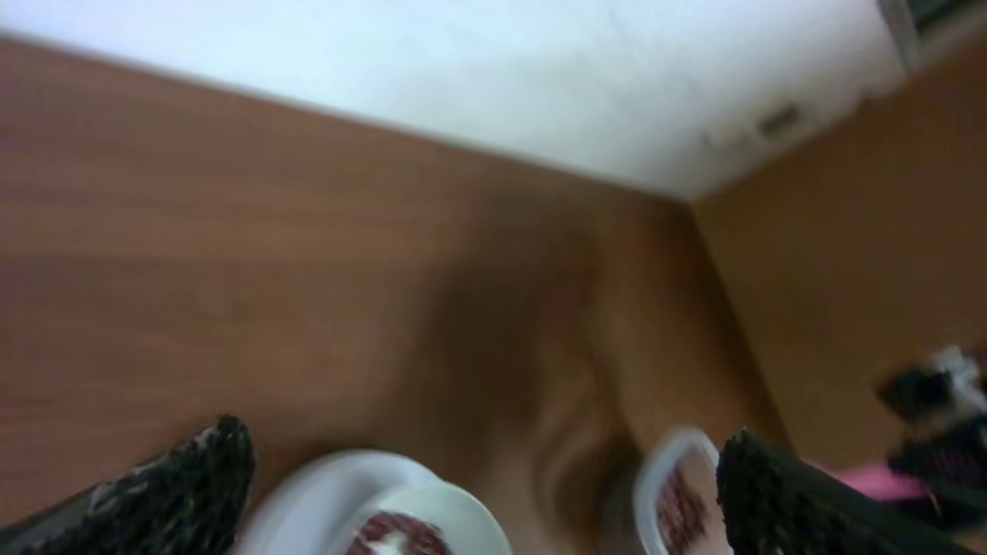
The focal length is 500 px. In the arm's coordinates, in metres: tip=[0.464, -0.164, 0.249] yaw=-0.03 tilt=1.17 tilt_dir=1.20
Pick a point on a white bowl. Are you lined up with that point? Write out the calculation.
White bowl: at (440, 503)
Where the gripper would land if lowered straight down: (189, 551)
Offset right in the image ≈ 0.115 m
Offset up in the image ≈ 0.030 m
Image right, in the arm's axes = (cos(yaw), sin(yaw)) = (cos(-0.03), sin(-0.03)) = (1.000, -0.030)
Image up, in the arm's axes = (-sin(yaw), cos(yaw)) = (0.030, 1.000)
Move = offset right × image right + offset up × image up = 0.115 × (1.000, -0.030) + 0.030 × (0.030, 1.000) = (0.116, 0.027) m
New position = tip + move = (0.464, -0.164) + (0.116, 0.027) = (0.580, -0.137) m
Distance to move = √(0.116² + 0.027²) = 0.119 m
Lined up (within 0.02 m)? 0.119 ≥ 0.02, so no
